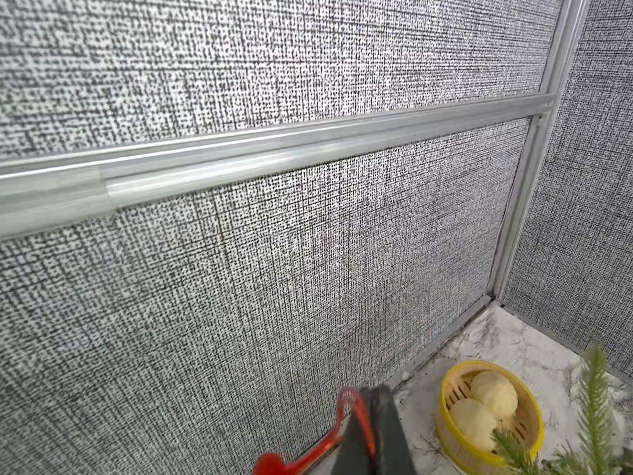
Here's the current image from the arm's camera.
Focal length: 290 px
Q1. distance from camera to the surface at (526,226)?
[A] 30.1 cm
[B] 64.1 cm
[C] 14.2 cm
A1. [B]

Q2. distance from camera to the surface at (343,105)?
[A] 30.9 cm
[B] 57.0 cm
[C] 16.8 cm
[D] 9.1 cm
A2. [A]

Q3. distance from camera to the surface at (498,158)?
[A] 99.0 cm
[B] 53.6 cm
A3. [B]

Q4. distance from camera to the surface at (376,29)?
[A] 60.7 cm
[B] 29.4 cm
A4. [B]

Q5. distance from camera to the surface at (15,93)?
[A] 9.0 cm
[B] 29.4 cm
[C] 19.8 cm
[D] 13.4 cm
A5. [C]

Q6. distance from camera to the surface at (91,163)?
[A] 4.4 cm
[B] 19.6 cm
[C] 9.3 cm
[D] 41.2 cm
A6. [B]

